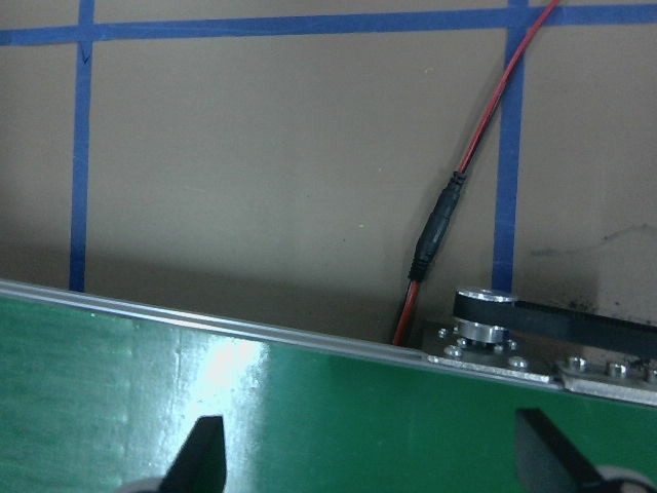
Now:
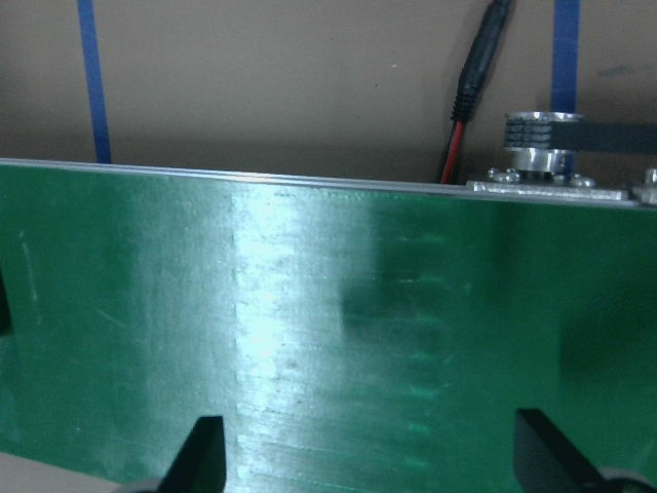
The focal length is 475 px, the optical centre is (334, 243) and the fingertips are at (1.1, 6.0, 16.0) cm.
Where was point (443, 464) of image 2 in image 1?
out of view
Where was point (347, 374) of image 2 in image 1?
out of view
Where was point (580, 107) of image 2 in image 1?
[516, 280]
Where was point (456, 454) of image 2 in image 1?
out of view
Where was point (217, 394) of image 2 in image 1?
out of view
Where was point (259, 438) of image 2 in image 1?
out of view
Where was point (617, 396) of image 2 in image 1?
out of view
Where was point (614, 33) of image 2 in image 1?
[543, 223]
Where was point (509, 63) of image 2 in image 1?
[459, 236]
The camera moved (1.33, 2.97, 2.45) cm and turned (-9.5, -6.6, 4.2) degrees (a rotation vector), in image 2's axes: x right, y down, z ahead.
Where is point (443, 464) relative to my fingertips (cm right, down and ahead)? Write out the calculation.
Same point in image 1: out of view, so can't triangulate
Depth by eye ≈ 18.3 cm
Right of the camera = (x - centre x) · depth / focal length = (443 - 334) · 18.3 / 475 = 4.2 cm
Down from the camera = (y - centre y) · depth / focal length = (464 - 243) · 18.3 / 475 = 8.5 cm
Offset = (right, down, depth) - fingertips = (4.2, 8.5, 18.3) - (1.1, 6.0, 16.0) = (3.1, 2.5, 2.3) cm
Is that point where the fingertips would close? no
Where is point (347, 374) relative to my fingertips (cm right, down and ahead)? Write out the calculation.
Same point in image 1: out of view, so can't triangulate
Depth by eye ≈ 18.6 cm
Right of the camera = (x - centre x) · depth / focal length = (347 - 334) · 18.6 / 475 = 0.5 cm
Down from the camera = (y - centre y) · depth / focal length = (374 - 243) · 18.6 / 475 = 5.1 cm
Offset = (right, down, depth) - fingertips = (0.5, 5.1, 18.6) - (1.1, 6.0, 16.0) = (-0.6, -0.9, 2.6) cm
Is that point where the fingertips would close? no
